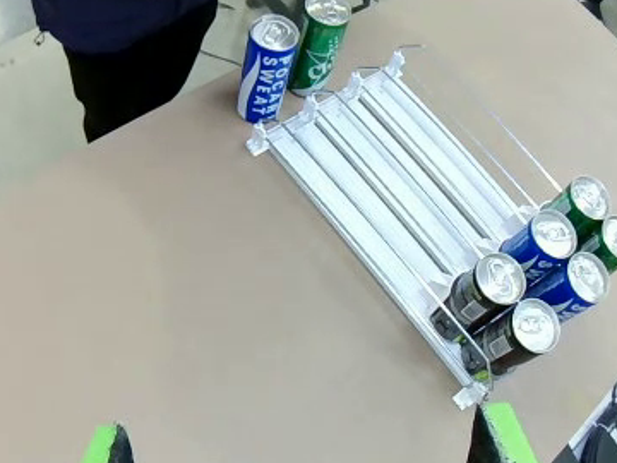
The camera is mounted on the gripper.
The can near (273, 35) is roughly 4.8 centimetres across.
